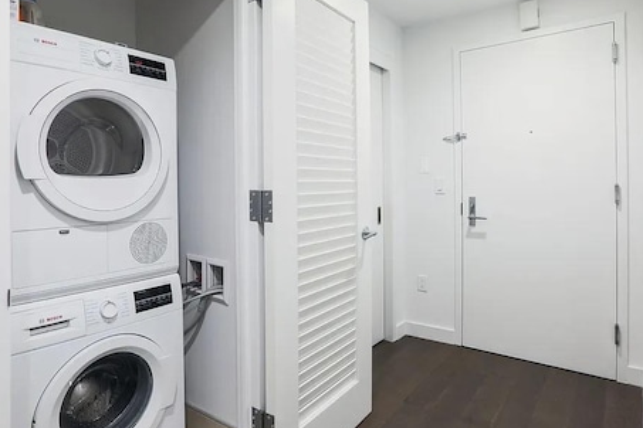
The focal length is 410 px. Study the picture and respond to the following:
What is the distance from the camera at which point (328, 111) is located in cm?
182

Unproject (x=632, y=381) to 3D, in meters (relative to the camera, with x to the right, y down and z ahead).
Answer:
(1.83, 0.98, 2.55)

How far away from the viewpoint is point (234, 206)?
5.57ft

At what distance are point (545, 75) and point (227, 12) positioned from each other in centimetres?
209

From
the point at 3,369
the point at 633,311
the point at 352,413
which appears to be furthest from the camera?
the point at 633,311

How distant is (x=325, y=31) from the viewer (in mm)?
1779

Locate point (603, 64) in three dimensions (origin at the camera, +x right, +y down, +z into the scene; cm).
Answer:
(173, -92, 249)

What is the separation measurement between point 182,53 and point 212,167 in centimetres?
62

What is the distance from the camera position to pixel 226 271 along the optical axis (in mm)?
1812

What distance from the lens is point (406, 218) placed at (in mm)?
3332

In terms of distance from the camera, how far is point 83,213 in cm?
133

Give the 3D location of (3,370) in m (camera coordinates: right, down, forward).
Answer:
(-0.72, 0.35, 0.96)

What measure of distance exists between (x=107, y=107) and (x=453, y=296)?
263cm

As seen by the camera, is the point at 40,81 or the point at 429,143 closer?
the point at 40,81

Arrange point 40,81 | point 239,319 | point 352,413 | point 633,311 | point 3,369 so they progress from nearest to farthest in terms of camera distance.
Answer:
1. point 3,369
2. point 40,81
3. point 239,319
4. point 352,413
5. point 633,311

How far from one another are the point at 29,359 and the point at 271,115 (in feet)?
3.48

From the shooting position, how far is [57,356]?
4.22 feet

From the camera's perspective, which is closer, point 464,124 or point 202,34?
point 202,34

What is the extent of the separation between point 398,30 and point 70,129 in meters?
2.56

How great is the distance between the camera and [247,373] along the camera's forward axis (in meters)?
1.64

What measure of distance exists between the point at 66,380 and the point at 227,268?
0.69 metres

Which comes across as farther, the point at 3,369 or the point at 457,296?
the point at 457,296

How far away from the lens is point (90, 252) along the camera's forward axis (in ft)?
4.52
